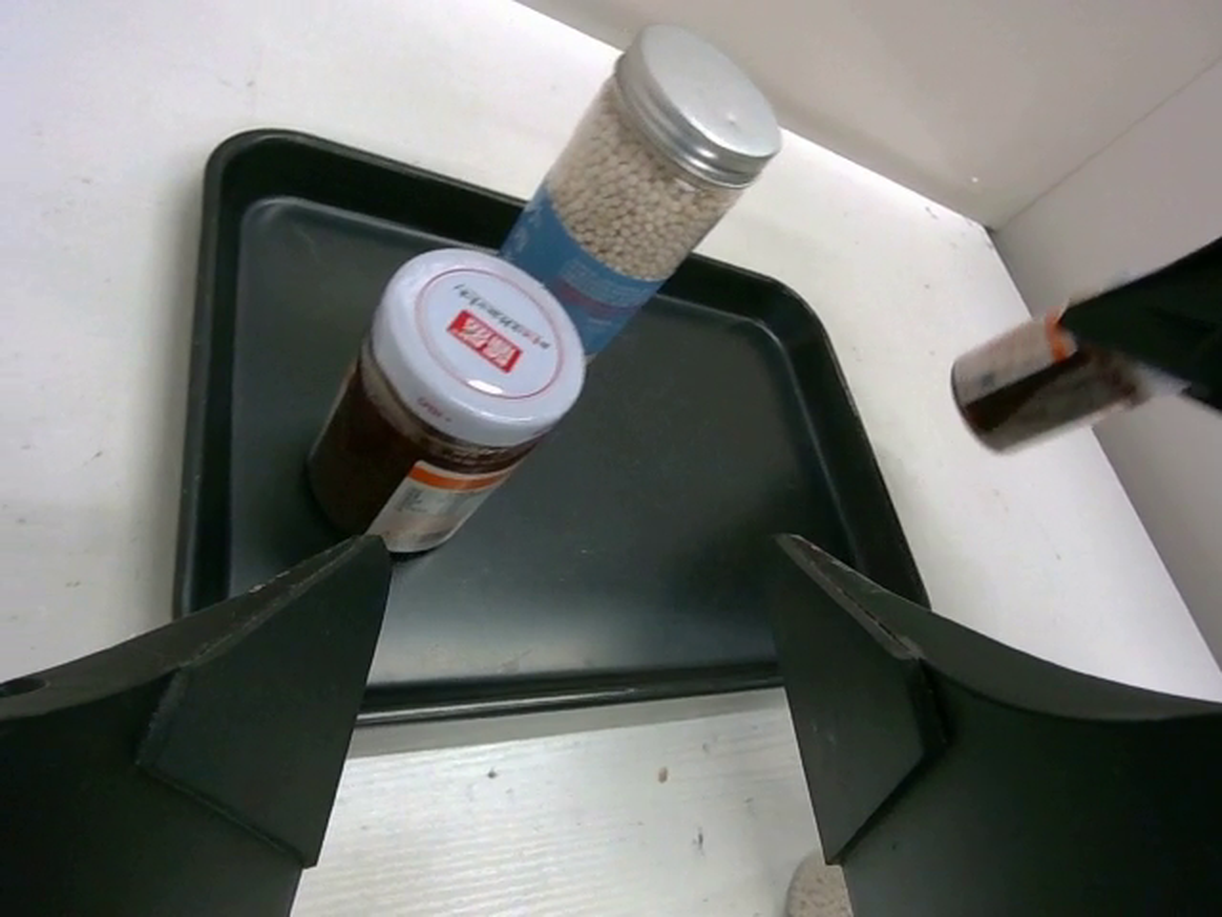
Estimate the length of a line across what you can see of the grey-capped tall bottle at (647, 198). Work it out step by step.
Real span ≈ 5.5 cm
Opposite edges: (575, 134), (698, 244)
Apparent span = √((698 - 575)² + (244 - 134)²) = 165 px
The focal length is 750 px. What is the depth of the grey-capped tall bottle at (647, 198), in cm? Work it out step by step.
Depth = focal length · real span / apparent span = 750 · 5.5 / 165 = 25.0 cm
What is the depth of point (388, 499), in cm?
23.2
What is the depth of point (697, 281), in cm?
43.0
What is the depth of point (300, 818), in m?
0.110
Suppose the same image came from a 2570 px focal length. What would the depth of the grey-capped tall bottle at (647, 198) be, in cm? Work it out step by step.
Depth = focal length · real span / apparent span = 2570 · 5.5 / 165 = 85.7 cm
